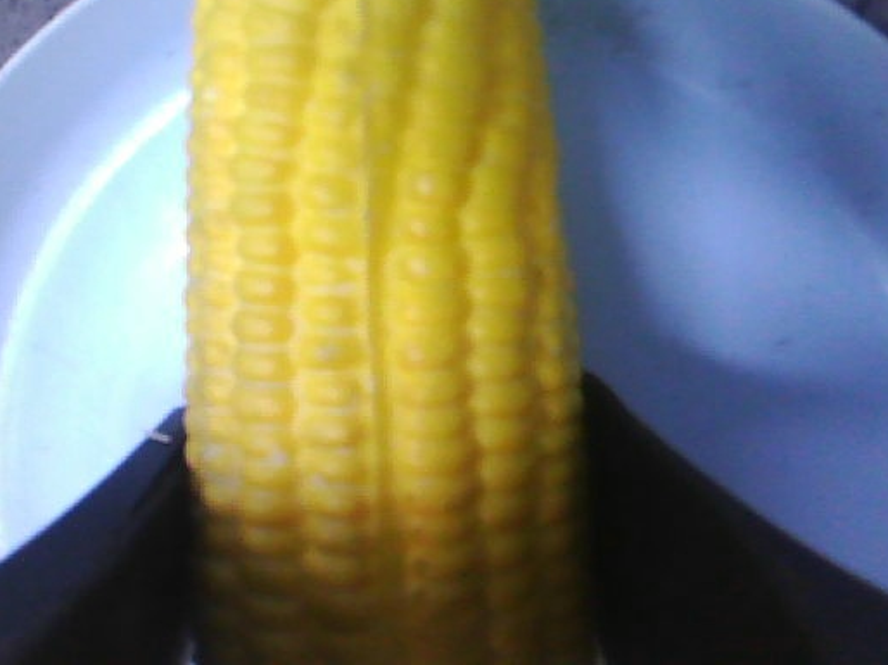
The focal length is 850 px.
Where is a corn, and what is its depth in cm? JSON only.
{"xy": [386, 444], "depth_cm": 8.4}
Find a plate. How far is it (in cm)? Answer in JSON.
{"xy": [750, 137], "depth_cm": 12.1}
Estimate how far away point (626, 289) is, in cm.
12.9
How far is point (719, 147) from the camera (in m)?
0.123
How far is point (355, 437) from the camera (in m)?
0.084
